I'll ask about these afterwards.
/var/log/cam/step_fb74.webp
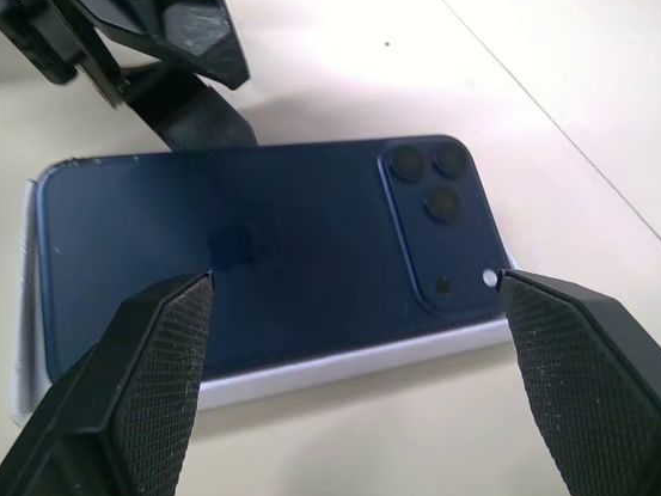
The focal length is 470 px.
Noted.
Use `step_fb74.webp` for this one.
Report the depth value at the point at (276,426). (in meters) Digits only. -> 0.156
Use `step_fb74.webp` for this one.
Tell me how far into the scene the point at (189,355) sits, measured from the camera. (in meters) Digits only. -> 0.084
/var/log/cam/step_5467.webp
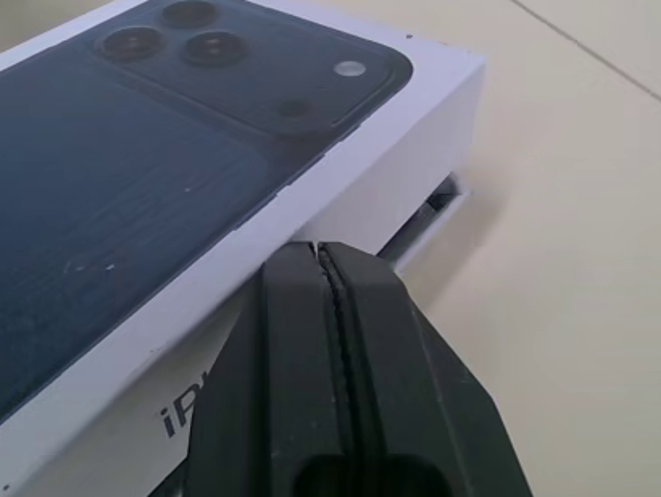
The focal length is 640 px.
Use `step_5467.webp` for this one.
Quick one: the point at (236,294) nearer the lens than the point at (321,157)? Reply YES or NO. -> YES
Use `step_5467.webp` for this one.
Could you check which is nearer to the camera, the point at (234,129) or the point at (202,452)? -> point at (202,452)
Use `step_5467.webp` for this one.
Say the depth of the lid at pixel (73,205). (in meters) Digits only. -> 0.101
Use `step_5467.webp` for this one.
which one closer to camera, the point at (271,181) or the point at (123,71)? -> point at (271,181)
